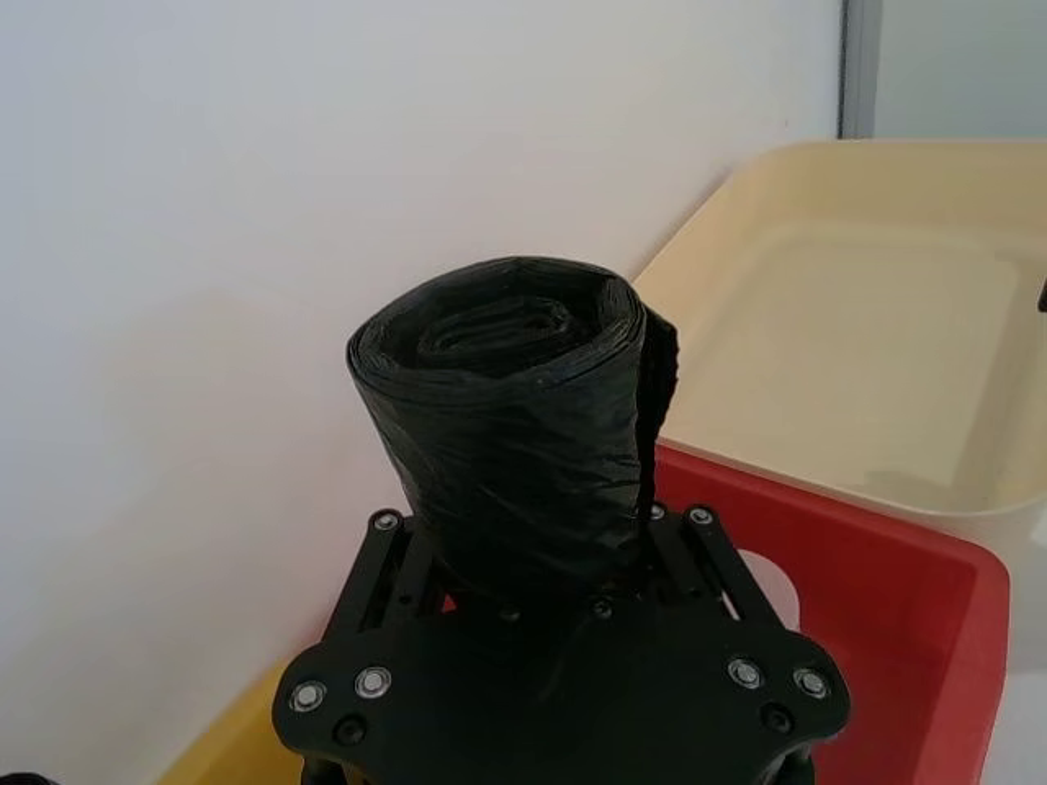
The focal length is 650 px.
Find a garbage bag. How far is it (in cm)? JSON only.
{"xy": [558, 432], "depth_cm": 9.7}
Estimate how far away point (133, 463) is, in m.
0.22
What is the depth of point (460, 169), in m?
0.32
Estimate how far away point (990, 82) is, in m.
0.61
